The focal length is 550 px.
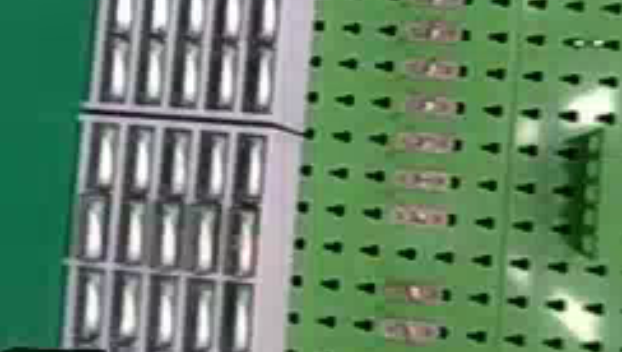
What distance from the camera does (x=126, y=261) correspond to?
0.637m

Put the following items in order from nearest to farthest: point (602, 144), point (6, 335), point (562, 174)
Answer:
point (6, 335), point (602, 144), point (562, 174)

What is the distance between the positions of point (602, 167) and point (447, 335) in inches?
11.69

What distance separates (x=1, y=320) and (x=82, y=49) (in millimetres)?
291

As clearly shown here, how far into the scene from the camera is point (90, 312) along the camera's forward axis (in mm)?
644

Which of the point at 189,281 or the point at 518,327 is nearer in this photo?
the point at 189,281

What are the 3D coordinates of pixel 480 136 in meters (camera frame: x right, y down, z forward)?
(0.227, -0.053, 0.714)

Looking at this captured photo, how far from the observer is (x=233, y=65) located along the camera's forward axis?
0.619 meters

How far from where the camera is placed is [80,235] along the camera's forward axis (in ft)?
2.105

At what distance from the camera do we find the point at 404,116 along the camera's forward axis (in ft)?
2.406

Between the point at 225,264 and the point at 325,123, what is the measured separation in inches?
9.59

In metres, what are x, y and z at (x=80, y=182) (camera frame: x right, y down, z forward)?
(-0.253, 0.006, 0.646)

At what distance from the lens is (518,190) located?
711mm

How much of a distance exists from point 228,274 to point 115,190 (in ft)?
0.510

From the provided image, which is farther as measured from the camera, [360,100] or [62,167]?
[360,100]

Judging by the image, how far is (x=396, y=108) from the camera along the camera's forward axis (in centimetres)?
73.5

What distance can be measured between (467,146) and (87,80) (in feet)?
1.544

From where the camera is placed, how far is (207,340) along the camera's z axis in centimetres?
61.9

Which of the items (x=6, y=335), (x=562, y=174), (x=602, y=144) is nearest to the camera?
(x=6, y=335)

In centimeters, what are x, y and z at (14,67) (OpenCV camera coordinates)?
(-28.3, -10.5, 55.9)

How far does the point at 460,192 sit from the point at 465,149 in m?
0.058

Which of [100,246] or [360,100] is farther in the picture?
[360,100]

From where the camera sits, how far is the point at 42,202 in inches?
23.99
